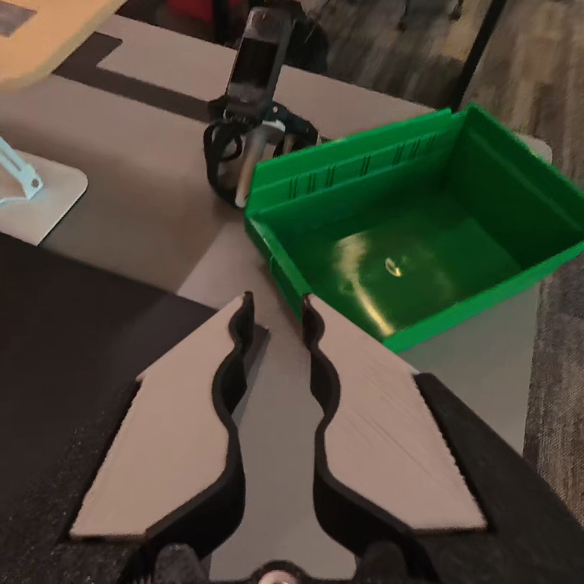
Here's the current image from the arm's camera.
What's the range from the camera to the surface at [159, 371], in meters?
It's about 0.094 m away.
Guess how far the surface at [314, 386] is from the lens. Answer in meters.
I'd estimate 0.113 m.
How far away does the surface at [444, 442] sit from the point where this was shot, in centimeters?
The surface at [444, 442] sits about 7.6 cm away.
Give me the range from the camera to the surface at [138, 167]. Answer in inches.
Somewhere near 20.9 in.
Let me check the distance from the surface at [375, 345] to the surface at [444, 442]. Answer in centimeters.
3.5 cm
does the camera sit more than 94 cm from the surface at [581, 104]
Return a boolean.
True
